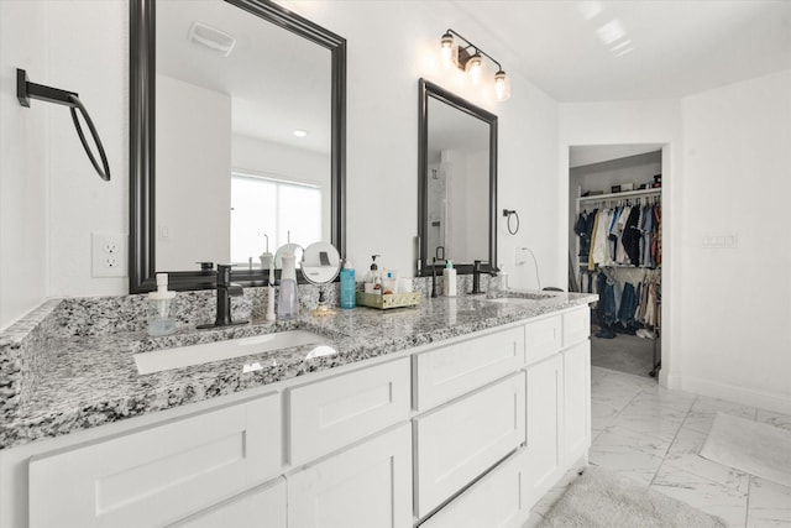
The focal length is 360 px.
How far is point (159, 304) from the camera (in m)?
0.971
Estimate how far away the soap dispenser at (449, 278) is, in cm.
192.8
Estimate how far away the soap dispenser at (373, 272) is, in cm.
158.0
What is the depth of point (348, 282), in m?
1.486
